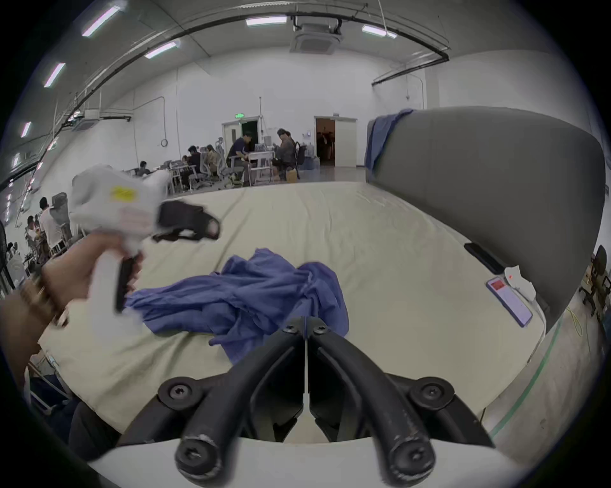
I'd like to know which is nearer the camera: the spot at pixel (275, 151) or the spot at pixel (400, 296).
Answer:
Looks like the spot at pixel (400, 296).
How far is the spot at pixel (309, 146) away from the spot at pixel (425, 118)?
Answer:
6.22m or so.
Which is closer to where the photo was taken from, the spot at pixel (223, 170) or the spot at pixel (309, 146)?
Answer:
Closer: the spot at pixel (223, 170)
From the camera, how far is the spot at pixel (180, 127)?
Answer:
5.04m, roughly.
Give me the depth of the spot at pixel (213, 368).
Answer:
Its depth is about 0.20m.
I want to know how far the spot at pixel (425, 118) is from the camera.
Answer:
It's about 0.57m away.
